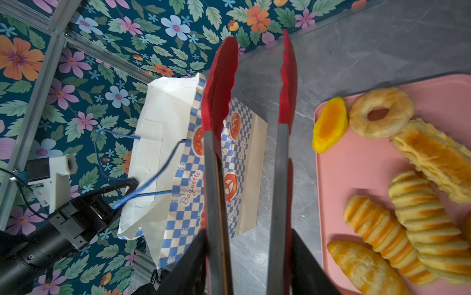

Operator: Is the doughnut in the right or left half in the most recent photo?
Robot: right
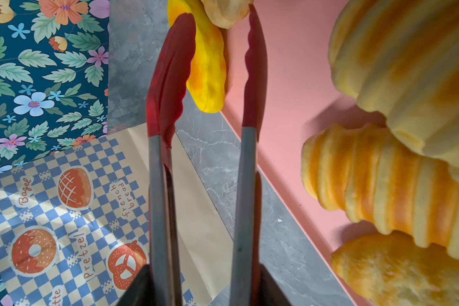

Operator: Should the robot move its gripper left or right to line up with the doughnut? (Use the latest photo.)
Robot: left
